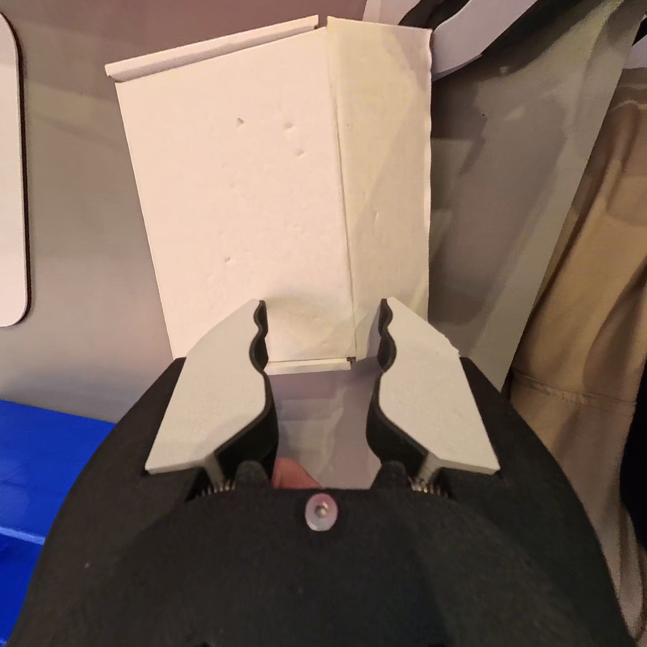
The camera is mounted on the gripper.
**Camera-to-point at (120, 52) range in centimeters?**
17.8

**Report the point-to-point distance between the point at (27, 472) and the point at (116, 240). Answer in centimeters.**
16.0

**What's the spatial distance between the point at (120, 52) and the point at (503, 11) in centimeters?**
22.4

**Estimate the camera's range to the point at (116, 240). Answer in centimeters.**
20.3

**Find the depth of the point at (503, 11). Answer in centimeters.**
11.6

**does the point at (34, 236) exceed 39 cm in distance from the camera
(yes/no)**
No

